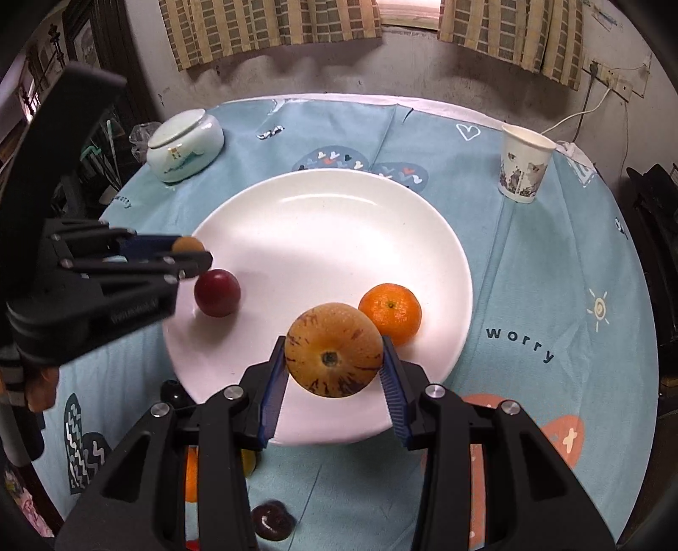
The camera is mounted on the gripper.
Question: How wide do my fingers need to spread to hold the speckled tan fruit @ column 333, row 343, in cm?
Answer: 3.8 centimetres.

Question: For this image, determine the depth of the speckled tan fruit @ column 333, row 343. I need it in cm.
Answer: 9.5 centimetres.

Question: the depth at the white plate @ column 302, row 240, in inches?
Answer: 9.7 inches.

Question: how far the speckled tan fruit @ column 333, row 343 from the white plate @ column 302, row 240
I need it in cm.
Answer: 16.5 centimetres.

